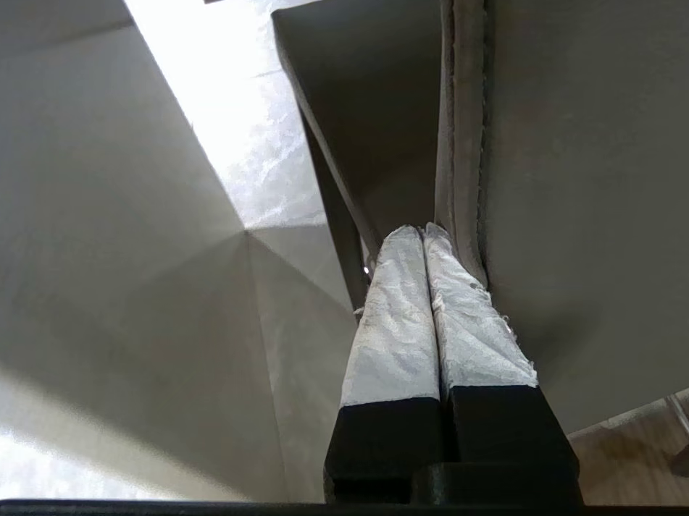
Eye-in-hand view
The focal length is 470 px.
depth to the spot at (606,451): 29.2 in
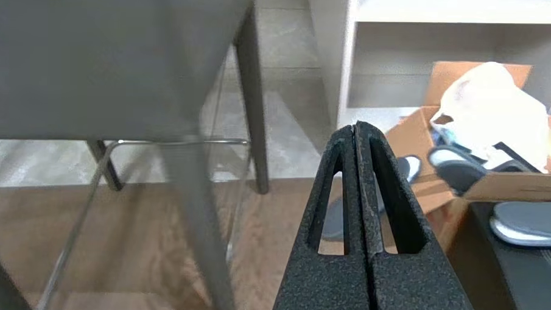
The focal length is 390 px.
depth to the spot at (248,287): 34.4 in
